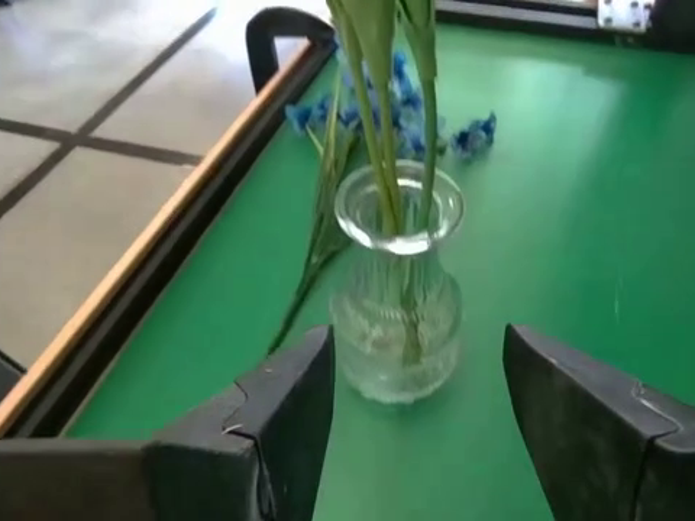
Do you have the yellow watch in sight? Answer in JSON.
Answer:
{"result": false}
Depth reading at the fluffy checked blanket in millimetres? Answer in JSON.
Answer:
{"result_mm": null}
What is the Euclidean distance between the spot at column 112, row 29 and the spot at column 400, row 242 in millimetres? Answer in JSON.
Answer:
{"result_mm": 2827}
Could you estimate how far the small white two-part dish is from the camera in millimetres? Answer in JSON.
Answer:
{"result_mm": null}
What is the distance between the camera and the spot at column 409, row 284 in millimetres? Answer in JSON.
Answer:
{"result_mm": 201}
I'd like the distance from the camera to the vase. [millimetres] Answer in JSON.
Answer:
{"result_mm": 202}
